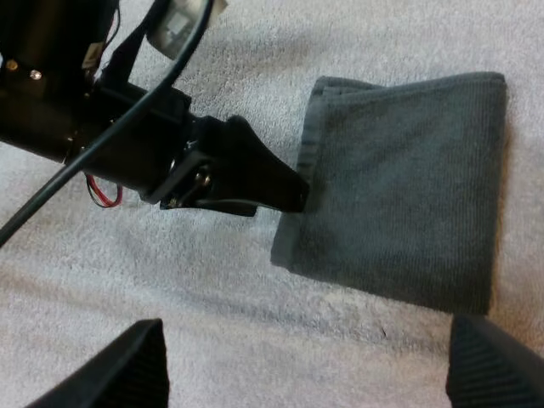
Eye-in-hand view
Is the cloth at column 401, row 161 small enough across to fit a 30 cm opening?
yes
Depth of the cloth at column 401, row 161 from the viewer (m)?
0.344
